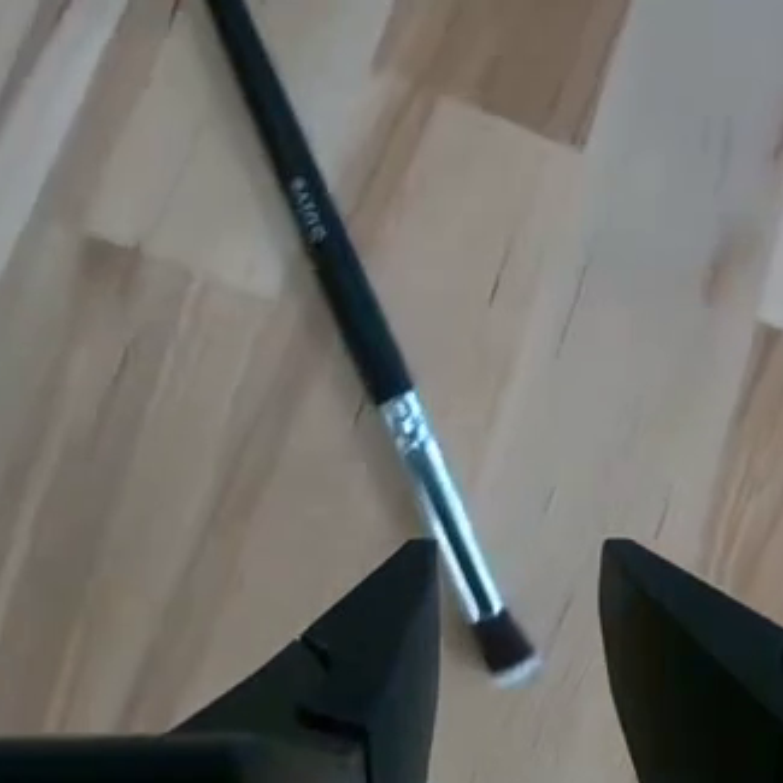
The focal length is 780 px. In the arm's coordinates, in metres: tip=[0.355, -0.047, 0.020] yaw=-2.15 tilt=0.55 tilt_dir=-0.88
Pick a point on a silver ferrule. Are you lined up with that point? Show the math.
Silver ferrule: pixel (403, 413)
Spot straight below the gripper: (488, 566)
Gap right in the picture ≈ -0.015 m
Gap up in the picture ≈ 0.026 m
Picture right, in the arm's axes = (cos(yaw), sin(yaw)) = (cos(-2.15), sin(-2.15)) = (-0.547, -0.837)
Picture up, in the arm's axes = (-sin(yaw), cos(yaw)) = (0.837, -0.547)
Move = gap right · picture right + gap up · picture up = -0.015 · (-0.547, -0.837) + 0.026 · (0.837, -0.547) = (0.030, -0.002) m
Goal = tip + move = (0.355, -0.047) + (0.030, -0.002) = (0.385, -0.049) m
Length of the move = √(0.030² + (-0.002)²) = 0.030 m
Lined up (within 0.02 m)? 0.030 ≥ 0.02, so no
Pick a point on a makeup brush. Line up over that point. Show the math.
Makeup brush: pixel (509, 658)
Spot straight below the gripper: (488, 566)
Gap right in the picture ≈ 0.004 m
Gap up in the picture ≈ -0.017 m
Picture right, in the arm's axes = (cos(yaw), sin(yaw)) = (cos(-2.15), sin(-2.15)) = (-0.547, -0.837)
Picture up, in the arm's axes = (-sin(yaw), cos(yaw)) = (0.837, -0.547)
Move = gap right · picture right + gap up · picture up = 0.004 · (-0.547, -0.837) + (-0.017) · (0.837, -0.547) = (-0.016, 0.006) m
Goal = tip + move = (0.355, -0.047) + (-0.016, 0.006) = (0.339, -0.041) m
Length of the move = √((-0.016)² + 0.006²) = 0.017 m
Lined up to begin with (within 0.02 m)? 0.017 < 0.02, so yes
